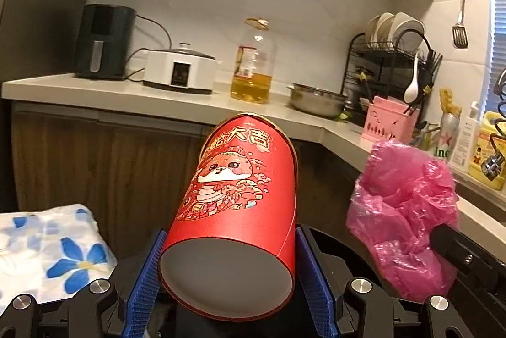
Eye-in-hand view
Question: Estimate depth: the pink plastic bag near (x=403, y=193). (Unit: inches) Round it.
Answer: 6 inches

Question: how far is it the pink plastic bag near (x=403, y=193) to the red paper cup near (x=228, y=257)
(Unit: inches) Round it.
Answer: 5 inches

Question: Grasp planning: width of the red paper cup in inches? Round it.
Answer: 2 inches

